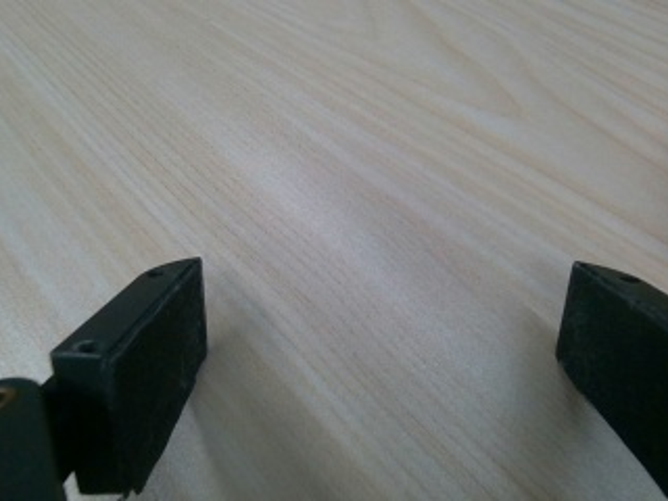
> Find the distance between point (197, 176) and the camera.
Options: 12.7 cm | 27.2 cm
12.7 cm
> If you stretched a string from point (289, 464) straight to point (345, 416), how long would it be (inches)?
0.6 in
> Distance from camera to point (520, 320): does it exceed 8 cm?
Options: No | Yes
Yes
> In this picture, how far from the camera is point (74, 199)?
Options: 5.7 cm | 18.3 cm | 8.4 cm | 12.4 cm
12.4 cm
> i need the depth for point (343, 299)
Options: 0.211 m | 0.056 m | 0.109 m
0.109 m
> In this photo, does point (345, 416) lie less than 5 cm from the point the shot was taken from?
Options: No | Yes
No
